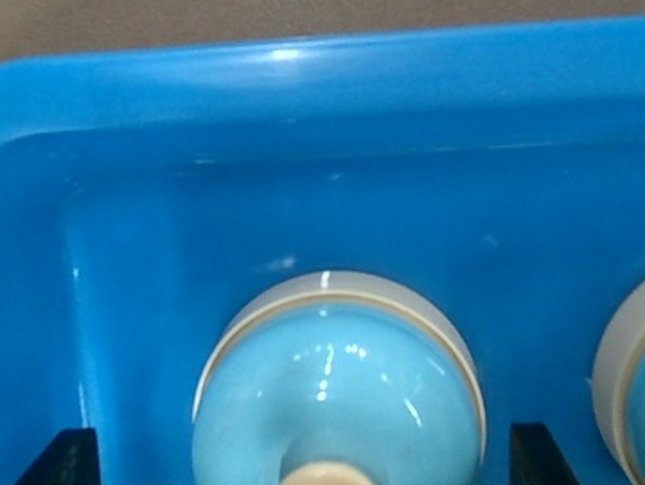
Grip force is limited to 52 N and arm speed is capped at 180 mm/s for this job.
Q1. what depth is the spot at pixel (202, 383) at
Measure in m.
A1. Approximately 0.160 meters.

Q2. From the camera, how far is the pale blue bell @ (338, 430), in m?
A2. Approximately 0.127 meters.

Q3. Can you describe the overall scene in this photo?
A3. A glossy, domed object with a pale rim and a beige knob sits in a shiny blue plastic tray, and part of a similar object shows at the right edge. Two dark gripper fingertips come in from the bottom, and a brownish surface is visible beyond the tray.

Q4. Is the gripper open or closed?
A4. Open

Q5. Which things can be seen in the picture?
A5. Blue tray, two light blue domed objects, dark gripper fingertips, brownish surface

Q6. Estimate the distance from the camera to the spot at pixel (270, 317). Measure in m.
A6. Approximately 0.143 meters.

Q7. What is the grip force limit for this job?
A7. 52 N

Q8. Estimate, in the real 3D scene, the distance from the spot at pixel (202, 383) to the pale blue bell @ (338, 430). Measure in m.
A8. Approximately 0.045 meters.

